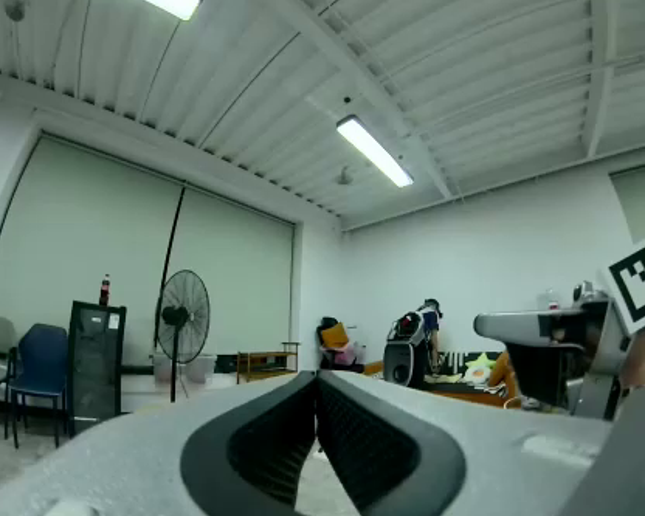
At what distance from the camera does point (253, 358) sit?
273.2 cm

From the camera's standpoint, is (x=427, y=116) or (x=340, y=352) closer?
(x=427, y=116)

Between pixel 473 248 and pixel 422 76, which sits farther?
pixel 473 248

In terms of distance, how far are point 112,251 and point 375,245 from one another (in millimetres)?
3608

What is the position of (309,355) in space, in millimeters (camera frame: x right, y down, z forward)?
(-185, 1406, 3211)

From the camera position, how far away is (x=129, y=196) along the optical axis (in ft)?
6.665

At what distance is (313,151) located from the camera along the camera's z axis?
8.376 ft

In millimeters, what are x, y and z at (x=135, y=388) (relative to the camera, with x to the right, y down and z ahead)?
(-1698, 1201, 1625)

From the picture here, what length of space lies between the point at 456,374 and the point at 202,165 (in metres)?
3.971

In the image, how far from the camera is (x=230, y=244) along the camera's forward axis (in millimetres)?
2883

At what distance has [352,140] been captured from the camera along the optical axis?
1.856 metres

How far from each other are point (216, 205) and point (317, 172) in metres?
1.384

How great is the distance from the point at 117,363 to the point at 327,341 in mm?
2487

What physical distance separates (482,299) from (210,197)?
12.243 ft

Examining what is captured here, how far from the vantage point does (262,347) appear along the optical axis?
2.928 meters

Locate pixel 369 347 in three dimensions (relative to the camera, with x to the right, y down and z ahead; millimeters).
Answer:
(733, 1390, 3451)

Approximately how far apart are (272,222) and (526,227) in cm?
351.5

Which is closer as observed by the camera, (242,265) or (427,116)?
(427,116)

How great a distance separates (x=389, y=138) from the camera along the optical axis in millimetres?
2299

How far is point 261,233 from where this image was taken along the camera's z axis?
129.27 inches

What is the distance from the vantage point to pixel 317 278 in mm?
3635

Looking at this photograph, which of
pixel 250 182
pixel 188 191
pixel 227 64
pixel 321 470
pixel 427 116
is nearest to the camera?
pixel 321 470

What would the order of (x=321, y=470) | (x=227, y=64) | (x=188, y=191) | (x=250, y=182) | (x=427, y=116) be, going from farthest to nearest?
(x=250, y=182), (x=188, y=191), (x=427, y=116), (x=227, y=64), (x=321, y=470)
